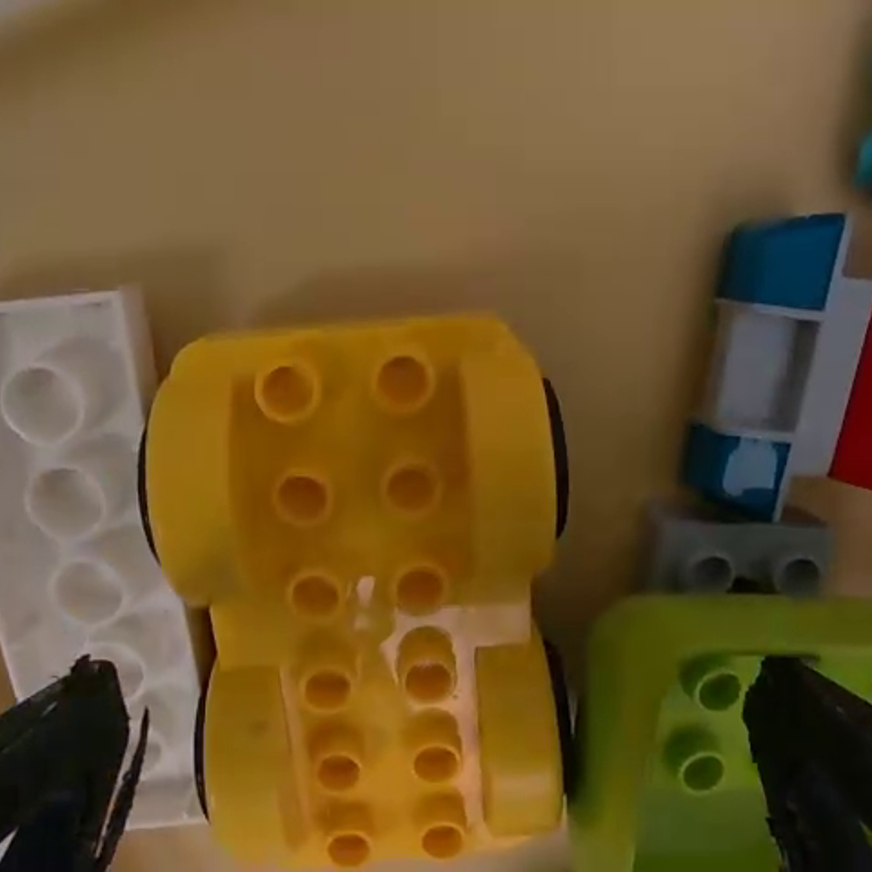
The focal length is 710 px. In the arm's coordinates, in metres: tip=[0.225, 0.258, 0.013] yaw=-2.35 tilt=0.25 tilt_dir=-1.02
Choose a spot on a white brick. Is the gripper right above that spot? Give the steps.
White brick: at (73, 545)
Where the gripper would land: (421, 641)
Error right in the image ≈ -0.055 m
Error up in the image ≈ 0.014 m
Image right, in the arm's axes = (cos(yaw), sin(yaw)) = (cos(-2.35), sin(-2.35)) = (-0.703, -0.711)
Image up, in the arm's axes = (-sin(yaw), cos(yaw)) = (0.711, -0.703)
Move = error right × image right + error up × image up = -0.055 × (-0.703, -0.711) + 0.014 × (0.711, -0.703) = (0.049, 0.029) m
Goal = tip + move = (0.225, 0.258) + (0.049, 0.029) = (0.274, 0.287) m
Length of the move = √(0.049² + 0.029²) = 0.057 m
Lined up (within 0.02 m)? 0.057 ≥ 0.02, so no
